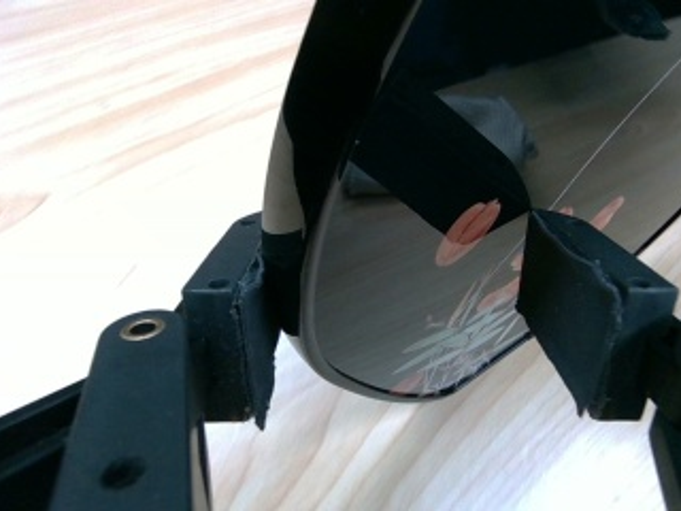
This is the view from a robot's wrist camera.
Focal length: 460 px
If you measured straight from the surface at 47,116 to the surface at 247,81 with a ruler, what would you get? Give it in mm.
112
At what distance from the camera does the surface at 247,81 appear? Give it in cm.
29.1
